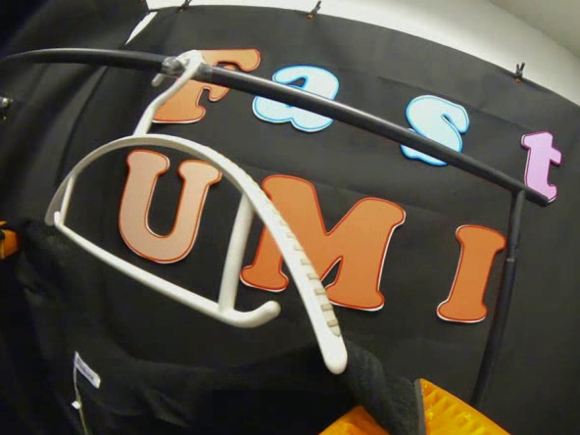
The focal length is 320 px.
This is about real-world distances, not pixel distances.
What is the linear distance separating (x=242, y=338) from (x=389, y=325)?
0.40 meters

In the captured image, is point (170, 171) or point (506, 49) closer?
point (170, 171)

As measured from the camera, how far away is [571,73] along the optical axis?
1.34 metres

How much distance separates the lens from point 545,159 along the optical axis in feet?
2.53

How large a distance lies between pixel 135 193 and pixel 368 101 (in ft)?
2.43

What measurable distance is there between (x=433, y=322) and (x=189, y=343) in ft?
2.28

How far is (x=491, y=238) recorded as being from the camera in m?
0.77

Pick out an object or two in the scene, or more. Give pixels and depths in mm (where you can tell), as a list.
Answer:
- bare hanger (244,235)
- black rail (362,118): 279 mm

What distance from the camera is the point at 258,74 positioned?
889 millimetres

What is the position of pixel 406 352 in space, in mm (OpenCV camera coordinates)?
(295, 426, 748)

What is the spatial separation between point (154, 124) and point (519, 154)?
3.796 ft

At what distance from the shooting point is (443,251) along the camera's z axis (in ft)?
2.55

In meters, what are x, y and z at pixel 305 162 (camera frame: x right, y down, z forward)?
(0.036, -0.168, 0.841)

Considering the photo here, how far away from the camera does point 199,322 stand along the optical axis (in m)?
0.80

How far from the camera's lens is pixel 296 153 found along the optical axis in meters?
0.85

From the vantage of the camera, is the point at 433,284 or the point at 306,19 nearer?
the point at 433,284

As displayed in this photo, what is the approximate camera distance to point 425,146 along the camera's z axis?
29.2cm

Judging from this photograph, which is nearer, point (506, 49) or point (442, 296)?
point (442, 296)
